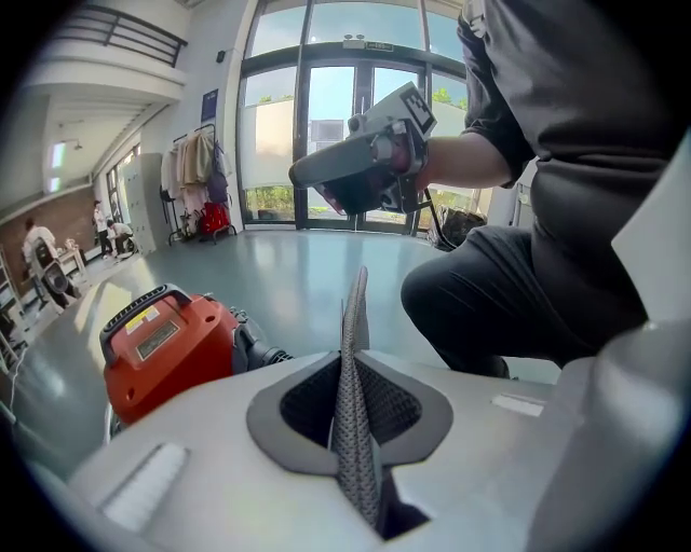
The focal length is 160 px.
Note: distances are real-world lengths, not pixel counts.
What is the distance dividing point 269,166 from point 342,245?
1519 millimetres

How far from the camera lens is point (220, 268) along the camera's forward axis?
1.134 meters

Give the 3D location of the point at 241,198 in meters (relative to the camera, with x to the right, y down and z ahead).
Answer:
(-1.507, -1.065, 2.014)

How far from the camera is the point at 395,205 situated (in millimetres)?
196

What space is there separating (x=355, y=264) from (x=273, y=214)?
1.618 meters

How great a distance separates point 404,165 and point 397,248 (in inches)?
64.30

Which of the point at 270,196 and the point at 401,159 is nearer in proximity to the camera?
the point at 401,159

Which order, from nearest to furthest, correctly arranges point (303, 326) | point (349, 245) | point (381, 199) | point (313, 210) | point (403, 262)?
point (381, 199), point (303, 326), point (403, 262), point (349, 245), point (313, 210)

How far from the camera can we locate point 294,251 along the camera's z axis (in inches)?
59.18

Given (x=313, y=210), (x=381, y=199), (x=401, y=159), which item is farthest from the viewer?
(x=313, y=210)

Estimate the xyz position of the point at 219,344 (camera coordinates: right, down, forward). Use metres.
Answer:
(-0.132, 0.077, 0.138)

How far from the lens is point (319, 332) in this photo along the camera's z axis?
69.7cm

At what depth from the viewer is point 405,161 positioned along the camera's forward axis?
6.08 inches

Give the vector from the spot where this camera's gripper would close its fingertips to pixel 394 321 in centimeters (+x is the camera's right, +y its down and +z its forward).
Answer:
(24.3, 20.0, 66.9)

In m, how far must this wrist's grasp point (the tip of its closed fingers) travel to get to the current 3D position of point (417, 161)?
0.195

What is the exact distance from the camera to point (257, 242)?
1.709m

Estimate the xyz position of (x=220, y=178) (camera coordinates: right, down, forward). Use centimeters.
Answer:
(-143.5, -108.5, 145.2)

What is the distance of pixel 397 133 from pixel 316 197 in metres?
2.112

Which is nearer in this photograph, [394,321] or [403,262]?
[394,321]

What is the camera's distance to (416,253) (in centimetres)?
159.4

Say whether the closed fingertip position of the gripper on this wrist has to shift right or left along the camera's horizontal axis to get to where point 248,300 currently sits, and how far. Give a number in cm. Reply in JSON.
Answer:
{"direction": "left", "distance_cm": 56.0}

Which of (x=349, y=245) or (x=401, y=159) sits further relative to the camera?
(x=349, y=245)

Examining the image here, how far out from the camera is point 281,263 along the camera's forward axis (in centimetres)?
127.4

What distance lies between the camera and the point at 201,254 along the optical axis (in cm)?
136.6

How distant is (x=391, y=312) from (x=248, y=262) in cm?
118.4

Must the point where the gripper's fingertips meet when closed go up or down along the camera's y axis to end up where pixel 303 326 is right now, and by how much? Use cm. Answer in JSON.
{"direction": "down", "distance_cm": 20.2}

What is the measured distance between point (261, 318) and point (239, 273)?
22.57 inches
